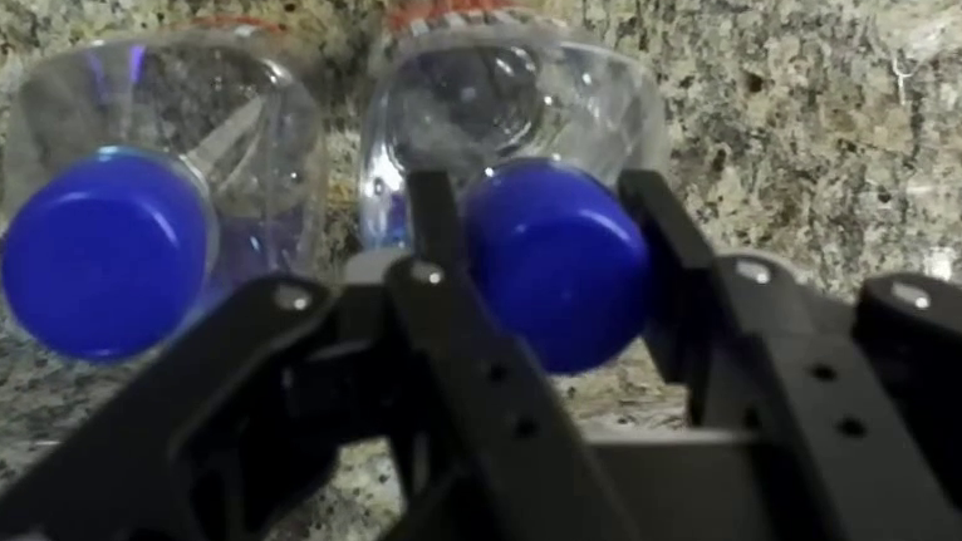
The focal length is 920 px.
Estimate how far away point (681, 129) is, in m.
0.324
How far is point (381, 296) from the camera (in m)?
0.133
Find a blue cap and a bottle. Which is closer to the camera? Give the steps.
Blue cap: pixel (104, 249), depth ≈ 14.2 cm
Bottle: pixel (518, 107), depth ≈ 18.5 cm
Depths: 14.2 < 18.5
Answer: blue cap
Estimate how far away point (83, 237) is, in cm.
14.1
